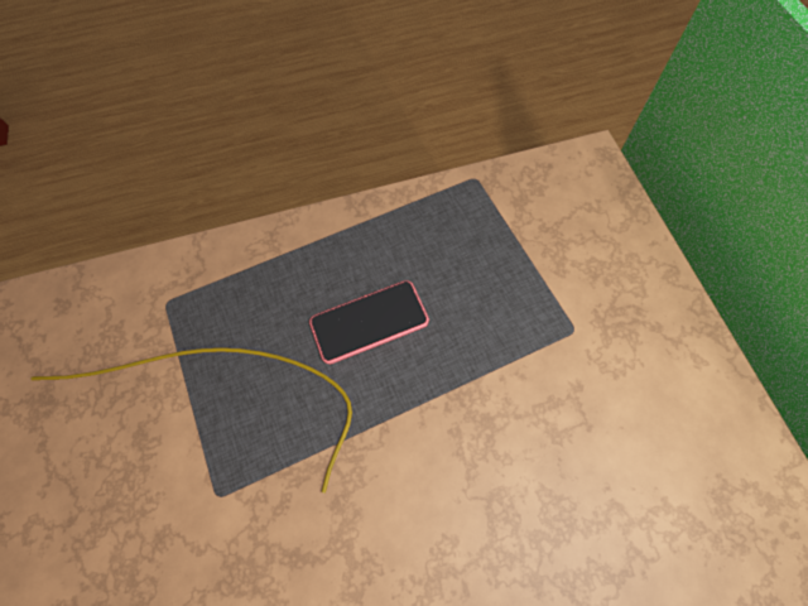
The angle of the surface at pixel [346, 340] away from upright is 90°.
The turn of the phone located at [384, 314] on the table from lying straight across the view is 22°.
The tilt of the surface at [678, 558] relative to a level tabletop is 0°.
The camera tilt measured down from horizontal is 66°.
